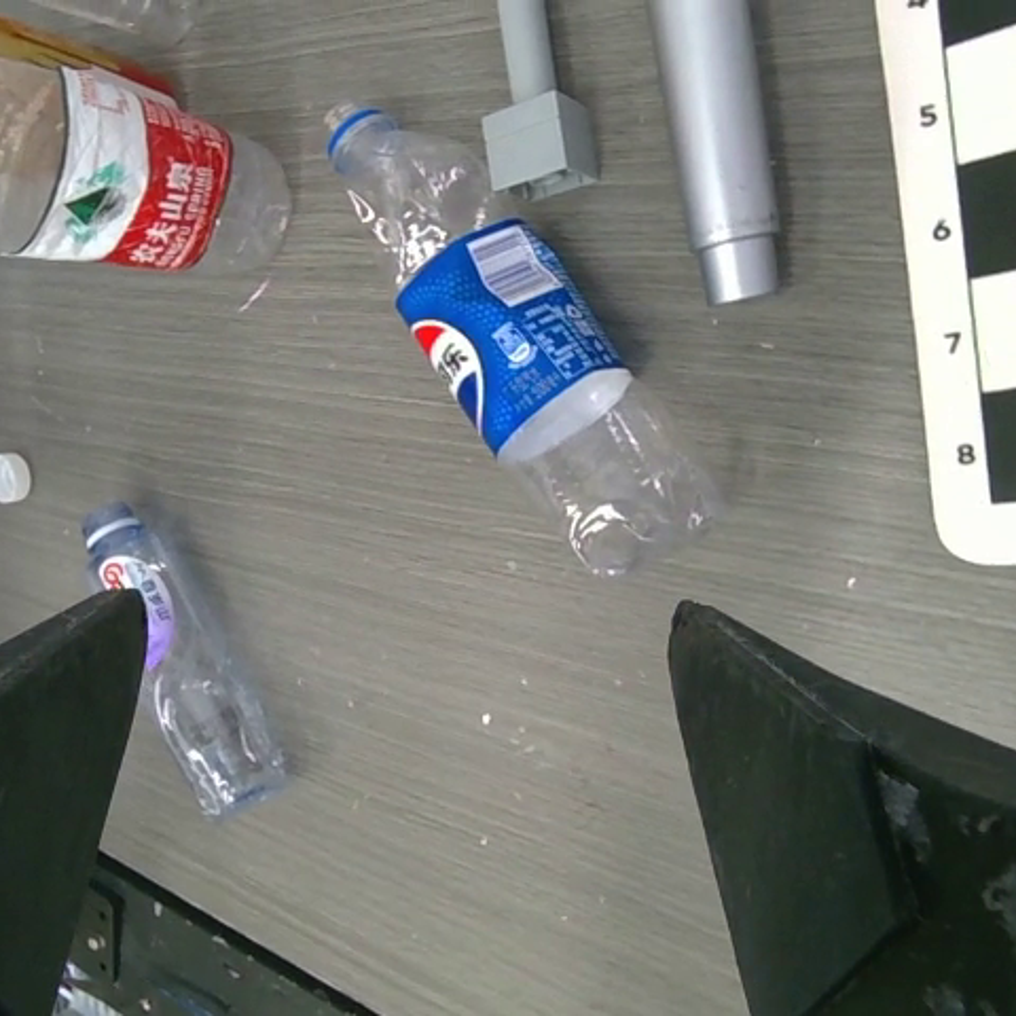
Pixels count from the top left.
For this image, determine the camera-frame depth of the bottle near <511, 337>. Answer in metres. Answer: 0.334
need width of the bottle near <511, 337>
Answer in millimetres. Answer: 61
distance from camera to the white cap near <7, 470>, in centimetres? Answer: 60.6
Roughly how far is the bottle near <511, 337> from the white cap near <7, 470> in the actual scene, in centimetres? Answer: 41.2
